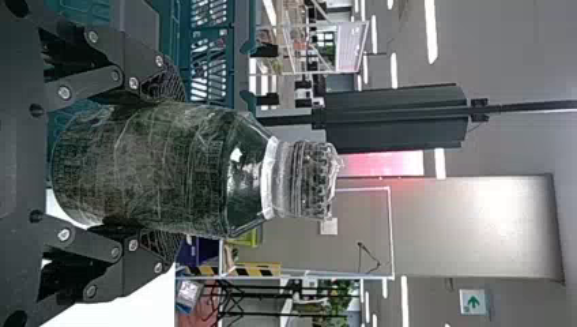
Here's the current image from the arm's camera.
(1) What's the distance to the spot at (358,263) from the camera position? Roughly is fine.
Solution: The spot at (358,263) sits about 2.1 m away.
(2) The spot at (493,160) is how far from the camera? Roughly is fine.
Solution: 2.6 m, roughly.
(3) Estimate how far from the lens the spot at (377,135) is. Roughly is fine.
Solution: Estimated at 1.5 m.
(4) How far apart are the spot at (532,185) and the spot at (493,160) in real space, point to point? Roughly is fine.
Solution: My estimate is 0.6 m.
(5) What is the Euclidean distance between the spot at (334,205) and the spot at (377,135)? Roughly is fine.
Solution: Roughly 0.8 m in a straight line.
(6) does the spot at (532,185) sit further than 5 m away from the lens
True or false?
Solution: false
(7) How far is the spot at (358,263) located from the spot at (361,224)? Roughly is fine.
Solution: Best guess: 0.3 m.
